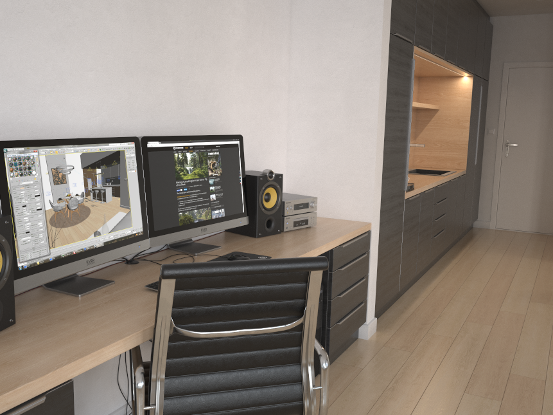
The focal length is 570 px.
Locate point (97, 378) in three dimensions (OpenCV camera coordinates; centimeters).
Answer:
(-75, 71, 235)

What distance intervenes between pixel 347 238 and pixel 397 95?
1.16 meters

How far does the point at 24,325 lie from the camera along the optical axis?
5.44ft

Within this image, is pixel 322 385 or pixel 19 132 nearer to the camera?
pixel 322 385

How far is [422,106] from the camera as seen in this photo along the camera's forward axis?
577 cm

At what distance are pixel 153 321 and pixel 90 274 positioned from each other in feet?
2.00

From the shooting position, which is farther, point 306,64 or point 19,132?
point 306,64

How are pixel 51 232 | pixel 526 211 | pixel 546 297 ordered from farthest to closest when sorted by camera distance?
pixel 526 211, pixel 546 297, pixel 51 232

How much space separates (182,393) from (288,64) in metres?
2.48

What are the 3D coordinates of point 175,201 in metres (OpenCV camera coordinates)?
(-0.44, -0.03, 2.48)

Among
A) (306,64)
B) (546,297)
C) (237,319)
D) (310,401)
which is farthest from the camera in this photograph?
(546,297)

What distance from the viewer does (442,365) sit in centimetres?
328

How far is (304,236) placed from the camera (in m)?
3.05

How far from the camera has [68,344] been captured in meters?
1.53

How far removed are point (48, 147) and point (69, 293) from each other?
503mm

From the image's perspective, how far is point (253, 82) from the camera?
3.26m

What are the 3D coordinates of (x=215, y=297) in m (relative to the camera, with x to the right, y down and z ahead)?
(-0.17, 0.25, 1.56)

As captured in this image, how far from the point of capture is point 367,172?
3495mm

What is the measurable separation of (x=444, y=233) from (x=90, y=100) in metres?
4.25

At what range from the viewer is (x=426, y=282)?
4.98 metres

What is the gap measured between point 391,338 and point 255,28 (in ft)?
6.82

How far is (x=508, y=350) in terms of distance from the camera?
353cm

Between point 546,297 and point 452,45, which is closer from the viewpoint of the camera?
point 546,297
